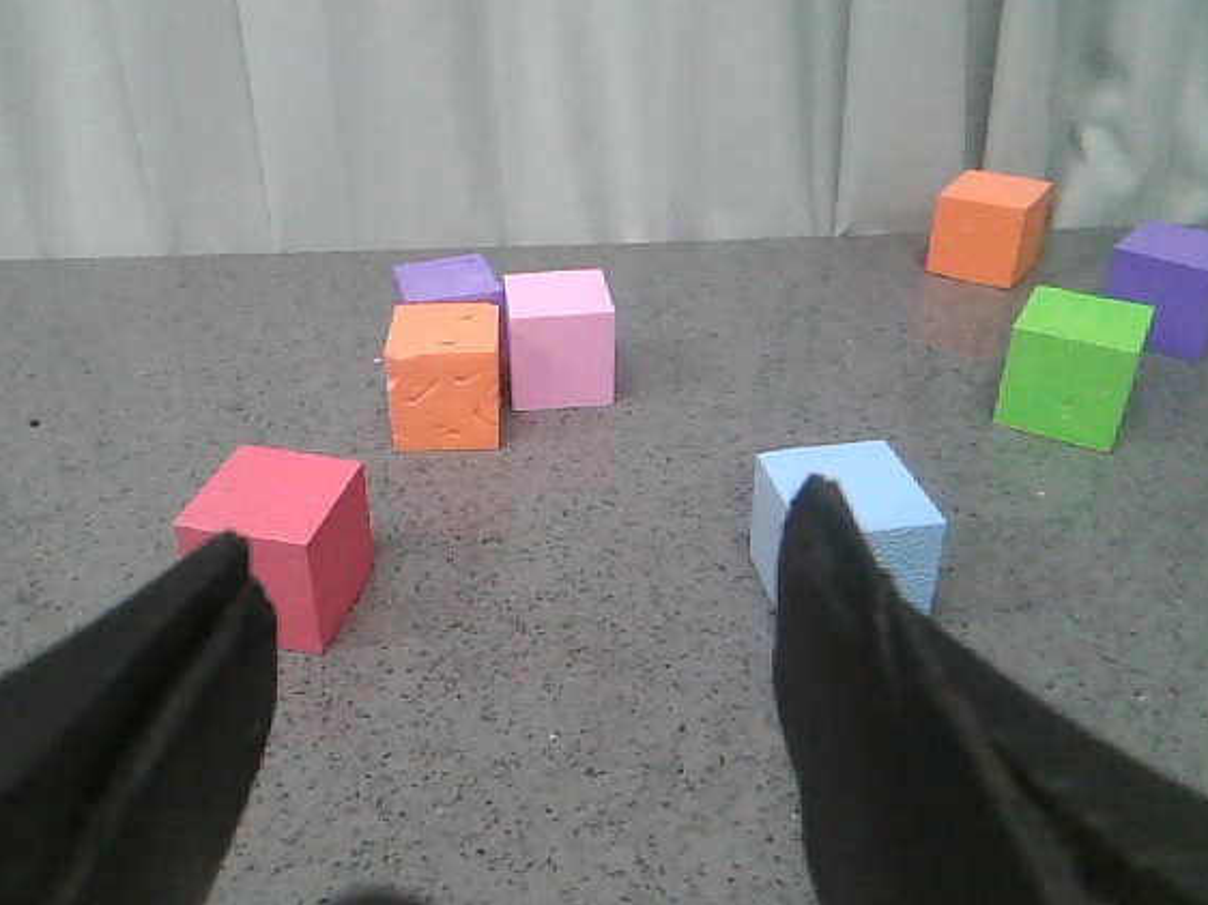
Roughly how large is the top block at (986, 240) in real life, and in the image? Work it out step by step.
True size ≈ 7.8 cm
Edge pixels: (979, 281), (999, 173)
Size in pixels = √((999 - 979)² + (281 - 173)²) = 110 px
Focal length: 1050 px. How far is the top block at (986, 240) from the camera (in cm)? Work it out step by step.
Distance = focal length × true size / size in pixels = 1050 × 7.8 / 110 = 74.5 cm
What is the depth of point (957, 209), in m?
0.735
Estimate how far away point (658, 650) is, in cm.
44.8
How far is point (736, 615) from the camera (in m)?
0.464
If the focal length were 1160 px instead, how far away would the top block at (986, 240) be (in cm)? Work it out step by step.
Distance = focal length × true size / size in pixels = 1160 × 7.8 / 110 = 82.3 cm
